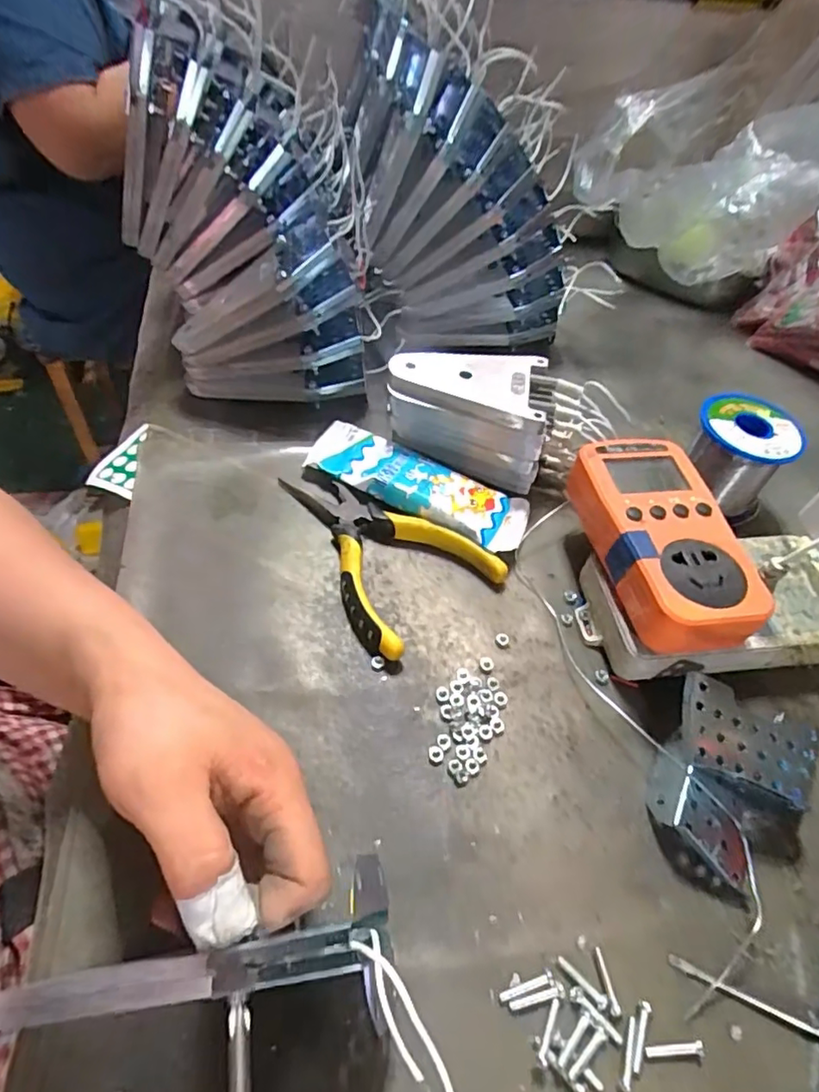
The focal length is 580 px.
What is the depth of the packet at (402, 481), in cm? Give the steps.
Edges: (315, 442), (524, 534)
True size across the line of sight ≈ 15.2 cm
Apparent size = √((524 - 315)² + (534 - 442)²) = 228 px
Distance = focal length × true size / apparent size = 580 × 15.2 / 228 = 38.7 cm
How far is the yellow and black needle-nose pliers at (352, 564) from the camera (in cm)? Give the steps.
Edges: (278, 483), (401, 639)
True size across the line of sight ≈ 12.2 cm
Apparent size = √((401 - 278)² + (639 - 483)²) = 199 px
Distance = focal length × true size / apparent size = 580 × 12.2 / 199 = 35.6 cm
